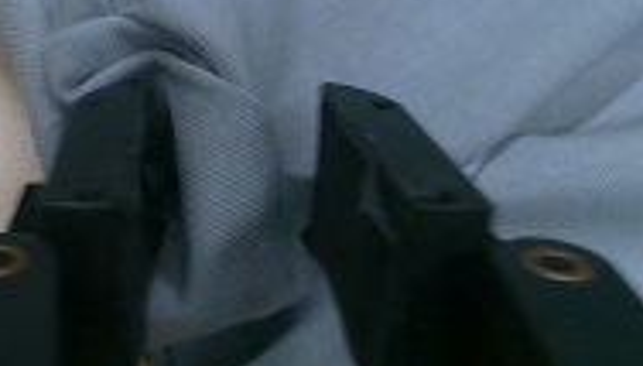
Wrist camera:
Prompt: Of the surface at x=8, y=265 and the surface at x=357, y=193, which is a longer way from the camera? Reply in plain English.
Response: In this photo, of the surface at x=8, y=265 and the surface at x=357, y=193, the more distant one is the surface at x=357, y=193.

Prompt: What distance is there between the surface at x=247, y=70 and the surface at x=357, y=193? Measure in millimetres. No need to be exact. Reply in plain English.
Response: The segment joining the surface at x=247, y=70 and the surface at x=357, y=193 has a length of 26mm.

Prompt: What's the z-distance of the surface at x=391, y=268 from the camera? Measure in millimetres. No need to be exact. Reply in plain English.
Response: The surface at x=391, y=268 lies at roughly 78mm from the camera.

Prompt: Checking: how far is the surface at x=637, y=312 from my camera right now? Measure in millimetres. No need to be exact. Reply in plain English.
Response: The surface at x=637, y=312 appears at a camera distance of 72mm.

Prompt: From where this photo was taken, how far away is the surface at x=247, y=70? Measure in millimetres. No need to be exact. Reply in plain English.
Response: The depth of the surface at x=247, y=70 is 100mm.

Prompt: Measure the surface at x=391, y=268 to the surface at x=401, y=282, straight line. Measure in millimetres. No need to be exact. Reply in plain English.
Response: The distance from the surface at x=391, y=268 to the surface at x=401, y=282 is 2mm.

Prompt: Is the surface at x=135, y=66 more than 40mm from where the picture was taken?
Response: Yep

